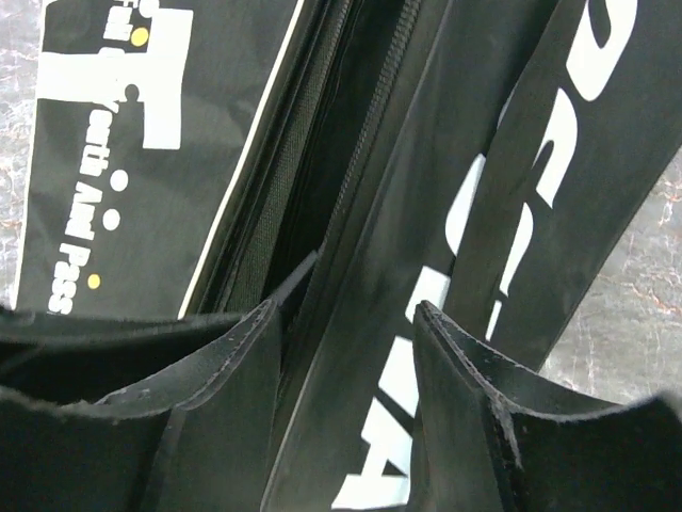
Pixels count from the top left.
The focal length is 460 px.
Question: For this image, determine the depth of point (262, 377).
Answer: 11.3 cm.

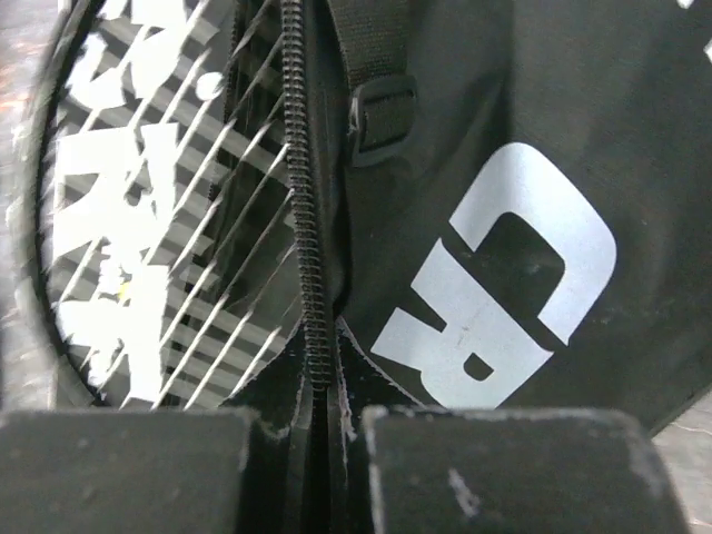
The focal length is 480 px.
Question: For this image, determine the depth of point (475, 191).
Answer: 22.2 cm.

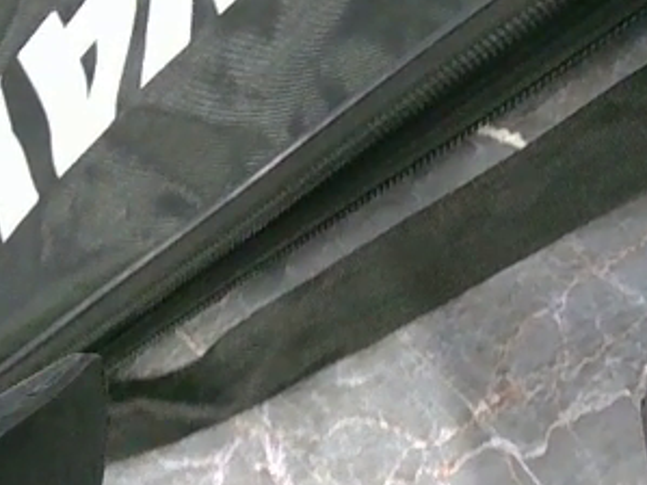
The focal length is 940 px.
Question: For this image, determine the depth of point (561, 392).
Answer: 17.9 cm.

